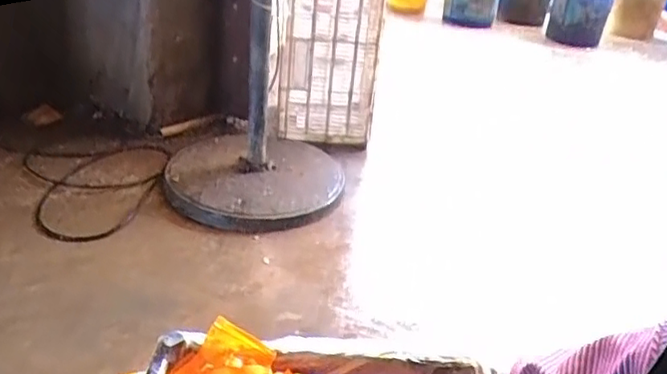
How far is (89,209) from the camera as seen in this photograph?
139.8 centimetres

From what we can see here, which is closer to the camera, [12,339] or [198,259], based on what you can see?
[12,339]

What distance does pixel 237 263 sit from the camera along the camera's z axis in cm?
123.6

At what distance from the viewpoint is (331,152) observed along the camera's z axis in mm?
1748

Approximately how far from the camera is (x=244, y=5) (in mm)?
1744

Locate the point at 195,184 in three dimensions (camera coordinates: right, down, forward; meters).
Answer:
(-0.320, -0.005, 1.442)

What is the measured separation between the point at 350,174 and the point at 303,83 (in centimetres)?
36.4

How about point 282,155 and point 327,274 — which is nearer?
point 327,274

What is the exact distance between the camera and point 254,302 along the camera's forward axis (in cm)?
116.8

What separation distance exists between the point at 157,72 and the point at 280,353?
1.204 m

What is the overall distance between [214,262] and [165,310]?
0.167 meters

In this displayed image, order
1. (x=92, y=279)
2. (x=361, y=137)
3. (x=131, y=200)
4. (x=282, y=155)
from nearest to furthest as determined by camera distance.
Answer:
1. (x=92, y=279)
2. (x=131, y=200)
3. (x=282, y=155)
4. (x=361, y=137)

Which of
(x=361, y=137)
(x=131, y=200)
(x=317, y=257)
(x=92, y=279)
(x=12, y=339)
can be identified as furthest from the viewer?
(x=361, y=137)

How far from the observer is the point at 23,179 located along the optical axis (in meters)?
1.518

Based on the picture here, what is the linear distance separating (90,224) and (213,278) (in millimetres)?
339

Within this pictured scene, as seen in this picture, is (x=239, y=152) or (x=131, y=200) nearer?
(x=131, y=200)

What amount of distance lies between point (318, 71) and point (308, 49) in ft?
0.550

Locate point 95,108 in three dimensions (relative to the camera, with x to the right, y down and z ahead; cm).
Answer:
(-74.0, -24.3, 192.8)

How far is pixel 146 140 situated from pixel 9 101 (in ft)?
1.249

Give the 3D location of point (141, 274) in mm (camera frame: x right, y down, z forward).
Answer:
(-371, 168, 1195)

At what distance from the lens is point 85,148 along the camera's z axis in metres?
1.705

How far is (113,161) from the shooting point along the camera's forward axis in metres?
1.637

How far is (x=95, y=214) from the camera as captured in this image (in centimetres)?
138.1
